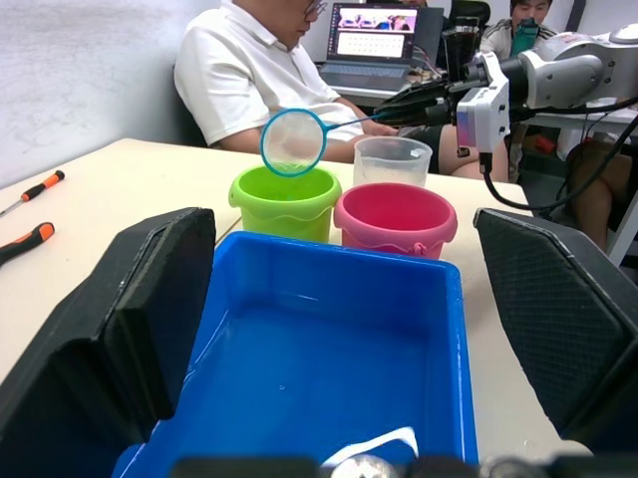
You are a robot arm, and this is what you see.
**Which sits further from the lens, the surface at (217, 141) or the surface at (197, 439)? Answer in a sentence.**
The surface at (217, 141) lies farther out.

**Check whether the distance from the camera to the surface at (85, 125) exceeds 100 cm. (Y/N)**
N

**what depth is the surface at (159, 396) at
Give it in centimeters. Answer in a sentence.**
I'd say 6.7 cm.

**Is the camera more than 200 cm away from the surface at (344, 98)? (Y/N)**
N

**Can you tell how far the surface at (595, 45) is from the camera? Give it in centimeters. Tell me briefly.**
Maybe 30.6 cm.

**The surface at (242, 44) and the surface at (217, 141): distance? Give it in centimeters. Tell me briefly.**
Somewhere around 23.3 cm.

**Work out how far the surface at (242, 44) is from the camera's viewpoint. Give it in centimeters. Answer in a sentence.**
The surface at (242, 44) sits about 86.9 cm away.

